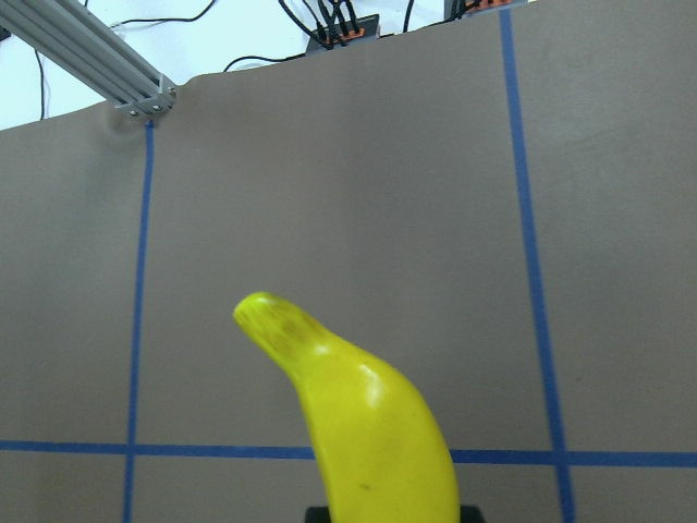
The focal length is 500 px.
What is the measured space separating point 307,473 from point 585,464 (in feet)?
0.72

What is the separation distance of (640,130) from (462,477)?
31.4 cm

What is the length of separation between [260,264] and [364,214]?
11.4cm

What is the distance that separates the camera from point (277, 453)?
443mm

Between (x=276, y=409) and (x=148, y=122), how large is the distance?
365 mm

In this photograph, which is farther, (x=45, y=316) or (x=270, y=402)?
(x=45, y=316)

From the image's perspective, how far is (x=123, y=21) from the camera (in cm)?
81.1

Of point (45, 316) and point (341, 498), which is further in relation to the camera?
point (45, 316)

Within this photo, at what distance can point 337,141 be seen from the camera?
0.50m

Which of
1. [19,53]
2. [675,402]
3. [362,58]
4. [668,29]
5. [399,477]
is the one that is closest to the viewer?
[399,477]

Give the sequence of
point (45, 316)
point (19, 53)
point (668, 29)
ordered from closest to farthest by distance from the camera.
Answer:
point (668, 29), point (45, 316), point (19, 53)

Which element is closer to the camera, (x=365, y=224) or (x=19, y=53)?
(x=365, y=224)

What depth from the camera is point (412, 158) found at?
1.539 feet

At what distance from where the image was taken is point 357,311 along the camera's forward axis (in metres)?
0.45

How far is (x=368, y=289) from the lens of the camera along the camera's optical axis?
452 millimetres

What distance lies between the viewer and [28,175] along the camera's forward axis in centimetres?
63.8

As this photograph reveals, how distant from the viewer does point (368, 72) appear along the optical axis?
50.7cm

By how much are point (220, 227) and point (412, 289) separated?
0.703 feet

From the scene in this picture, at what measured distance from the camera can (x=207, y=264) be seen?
0.52 metres

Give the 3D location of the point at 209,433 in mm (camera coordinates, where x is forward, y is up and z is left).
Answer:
(470, -162, 130)

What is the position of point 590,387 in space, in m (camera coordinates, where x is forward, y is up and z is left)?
(0.376, -0.095, -0.181)

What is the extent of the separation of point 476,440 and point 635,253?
0.625 ft

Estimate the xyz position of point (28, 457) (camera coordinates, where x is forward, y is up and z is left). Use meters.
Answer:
(0.532, -0.210, 0.341)
